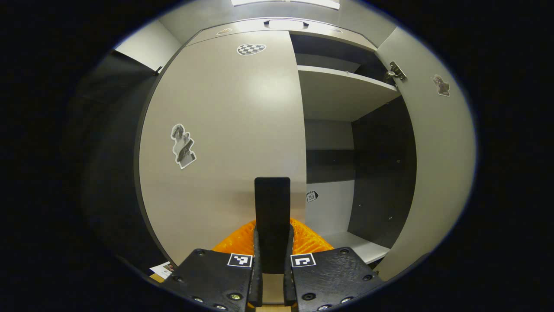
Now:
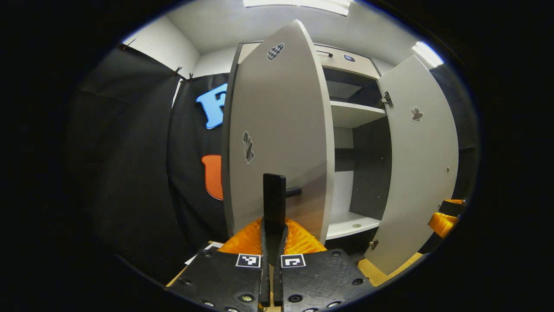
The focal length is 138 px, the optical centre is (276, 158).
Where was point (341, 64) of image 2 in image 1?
[322, 32]
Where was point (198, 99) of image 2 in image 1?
hidden
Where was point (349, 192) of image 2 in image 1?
[347, 208]
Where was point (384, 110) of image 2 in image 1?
[395, 86]
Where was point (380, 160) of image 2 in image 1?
[393, 164]
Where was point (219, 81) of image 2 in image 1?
hidden
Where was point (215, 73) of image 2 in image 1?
hidden
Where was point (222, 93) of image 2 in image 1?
hidden
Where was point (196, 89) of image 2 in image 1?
hidden
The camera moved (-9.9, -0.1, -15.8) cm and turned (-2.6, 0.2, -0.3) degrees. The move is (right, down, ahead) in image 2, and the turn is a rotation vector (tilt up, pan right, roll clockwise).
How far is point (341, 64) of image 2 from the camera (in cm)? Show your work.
Match in image 1: (322, 32)
Lens distortion: too large to triangulate
Depth ≈ 30.9 cm
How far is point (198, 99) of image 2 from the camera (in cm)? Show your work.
Match in image 1: hidden, so can't triangulate
Depth ≈ 72.0 cm
